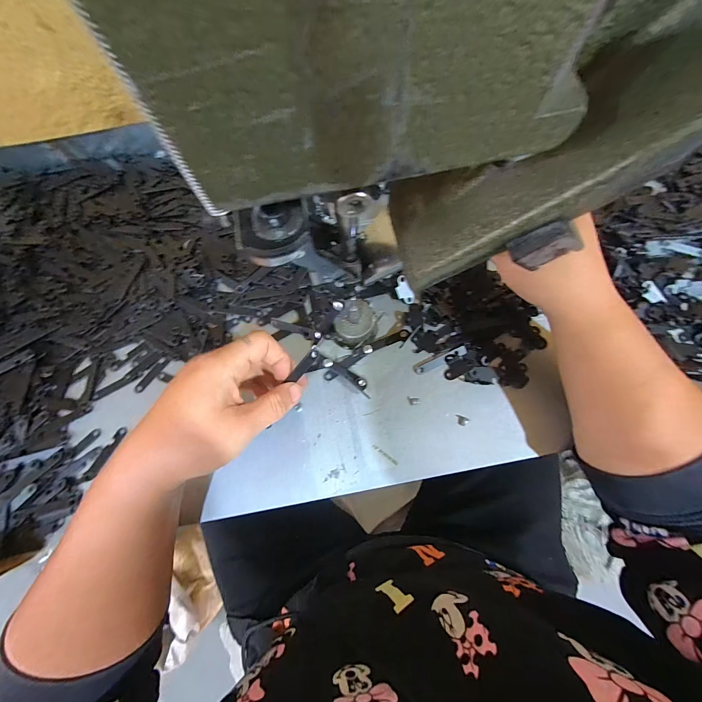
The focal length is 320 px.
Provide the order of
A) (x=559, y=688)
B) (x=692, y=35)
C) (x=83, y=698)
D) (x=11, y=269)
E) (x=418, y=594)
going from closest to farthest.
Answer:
(x=692, y=35) → (x=83, y=698) → (x=559, y=688) → (x=418, y=594) → (x=11, y=269)

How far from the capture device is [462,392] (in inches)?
11.66

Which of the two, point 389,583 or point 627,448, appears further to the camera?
point 389,583

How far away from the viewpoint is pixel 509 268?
0.771 feet

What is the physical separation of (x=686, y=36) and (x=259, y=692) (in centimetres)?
39.0

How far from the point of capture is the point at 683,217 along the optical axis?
32.1 centimetres

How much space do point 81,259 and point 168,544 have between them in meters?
0.295

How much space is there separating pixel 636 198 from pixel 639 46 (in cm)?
33.7

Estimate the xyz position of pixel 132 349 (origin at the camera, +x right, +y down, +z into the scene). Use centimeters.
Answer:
(-21.3, -0.1, 31.3)

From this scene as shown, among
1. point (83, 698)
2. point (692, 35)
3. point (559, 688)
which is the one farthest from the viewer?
point (559, 688)

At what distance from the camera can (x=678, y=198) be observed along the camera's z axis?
330mm

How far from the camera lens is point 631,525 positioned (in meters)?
0.251

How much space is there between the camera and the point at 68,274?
1.067 feet

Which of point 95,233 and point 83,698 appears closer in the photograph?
point 83,698

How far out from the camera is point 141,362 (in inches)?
12.24

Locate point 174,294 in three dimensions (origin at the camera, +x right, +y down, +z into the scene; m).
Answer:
(-0.173, -0.056, 0.315)

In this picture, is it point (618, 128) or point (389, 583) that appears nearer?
point (618, 128)

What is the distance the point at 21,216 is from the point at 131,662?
1.352ft

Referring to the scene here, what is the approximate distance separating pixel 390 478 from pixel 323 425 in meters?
0.075

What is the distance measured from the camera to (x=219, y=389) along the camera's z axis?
20.1 cm

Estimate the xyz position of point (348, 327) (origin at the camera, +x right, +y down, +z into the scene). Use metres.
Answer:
(-0.002, -0.022, 0.301)

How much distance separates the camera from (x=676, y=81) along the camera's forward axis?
0.082m

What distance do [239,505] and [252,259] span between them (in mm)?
229
